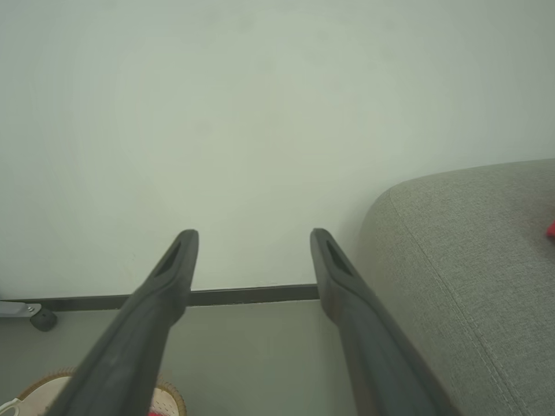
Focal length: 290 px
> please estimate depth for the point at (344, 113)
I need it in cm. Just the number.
47.3
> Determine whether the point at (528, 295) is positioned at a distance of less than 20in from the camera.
Yes.
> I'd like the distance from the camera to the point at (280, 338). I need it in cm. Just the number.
59.6
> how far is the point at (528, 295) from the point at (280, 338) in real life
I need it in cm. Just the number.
47.2
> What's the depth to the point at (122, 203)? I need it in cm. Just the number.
57.1
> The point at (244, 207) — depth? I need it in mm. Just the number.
566
